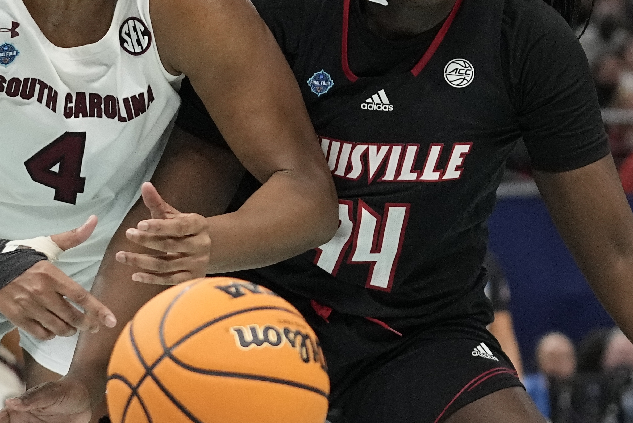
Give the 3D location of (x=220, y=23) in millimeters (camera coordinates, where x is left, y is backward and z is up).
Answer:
(201, -3370, 393)

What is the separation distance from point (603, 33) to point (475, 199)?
8364 mm

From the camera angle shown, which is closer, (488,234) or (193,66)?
(193,66)

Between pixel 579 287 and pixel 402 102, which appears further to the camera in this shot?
pixel 579 287

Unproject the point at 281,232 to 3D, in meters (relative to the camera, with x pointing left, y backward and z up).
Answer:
(0.07, -3.26, -0.04)

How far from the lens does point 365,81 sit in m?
3.52

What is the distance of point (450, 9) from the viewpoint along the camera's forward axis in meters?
3.54

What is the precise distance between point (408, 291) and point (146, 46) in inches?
30.7

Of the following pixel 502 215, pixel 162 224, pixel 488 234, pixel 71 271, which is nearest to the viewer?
pixel 162 224

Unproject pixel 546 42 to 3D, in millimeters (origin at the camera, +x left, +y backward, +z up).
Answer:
(-495, -3480, 364)

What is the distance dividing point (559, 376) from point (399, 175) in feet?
14.8

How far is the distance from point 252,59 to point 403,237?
0.52 meters

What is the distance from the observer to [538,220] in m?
9.31

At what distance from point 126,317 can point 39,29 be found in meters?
0.63

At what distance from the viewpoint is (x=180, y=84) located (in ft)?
11.6

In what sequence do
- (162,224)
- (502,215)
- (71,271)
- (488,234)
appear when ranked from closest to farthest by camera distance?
(162,224) < (71,271) < (488,234) < (502,215)

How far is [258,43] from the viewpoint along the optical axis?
339 cm

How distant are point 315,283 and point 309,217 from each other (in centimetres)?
30

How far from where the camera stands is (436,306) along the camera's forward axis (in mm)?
3592

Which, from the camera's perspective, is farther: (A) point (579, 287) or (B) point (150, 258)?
(A) point (579, 287)

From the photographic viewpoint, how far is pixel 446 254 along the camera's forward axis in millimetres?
3608

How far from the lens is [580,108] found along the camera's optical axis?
11.3ft

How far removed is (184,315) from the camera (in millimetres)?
3074
